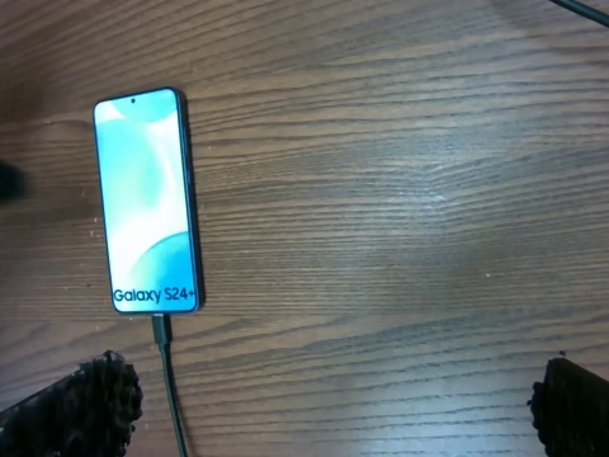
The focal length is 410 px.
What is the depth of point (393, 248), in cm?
25.9
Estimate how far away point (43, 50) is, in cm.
31.9
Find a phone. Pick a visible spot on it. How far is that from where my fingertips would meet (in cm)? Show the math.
Where the fingertips would meet: at (343, 377), depth: about 9.5 cm
Phone: at (140, 119), depth: about 29.1 cm
Forward = object depth - fingertip depth = 29.1 - 9.5 = 19.6 cm
Right of the fingertips: about -14.5 cm
Down from the fingertips: about -11.0 cm
Straight-line distance = sqrt(forward^2 + right^2 + down^2) = sqrt(19.6^2 + (-14.5)^2 + (-11.0)^2) = 26.7 cm
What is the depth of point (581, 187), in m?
0.231
